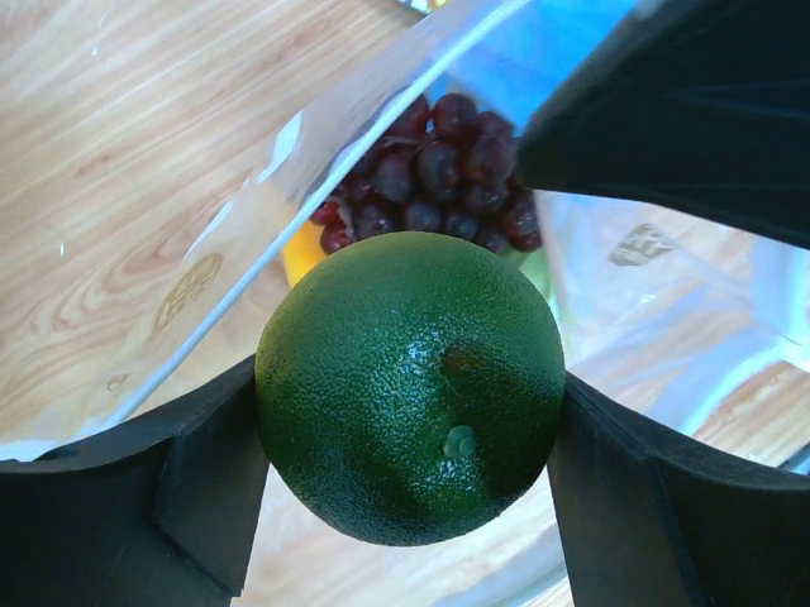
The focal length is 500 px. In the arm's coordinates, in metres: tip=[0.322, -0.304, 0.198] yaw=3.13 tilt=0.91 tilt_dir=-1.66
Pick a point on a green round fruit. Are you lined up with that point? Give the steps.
Green round fruit: at (411, 369)
Going straight down, the gripper lands at: (410, 369)
Gap right in the picture ≈ -0.004 m
Gap up in the picture ≈ 0.005 m
Picture right, in the arm's axes = (cos(yaw), sin(yaw)) = (cos(3.13), sin(3.13)) = (-1.000, 0.012)
Picture up, in the arm's axes = (-sin(yaw), cos(yaw)) = (-0.012, -1.000)
Move = gap right × picture right + gap up × picture up = -0.004 × (-1.000, 0.012) + 0.005 × (-0.012, -1.000) = (0.004, -0.005) m
New position = tip + move = (0.322, -0.304) + (0.004, -0.005) = (0.326, -0.309) m
Distance to move = √(0.004² + (-0.005)²) = 0.006 m
Lined up (within 0.02 m)? 0.006 < 0.02, so yes
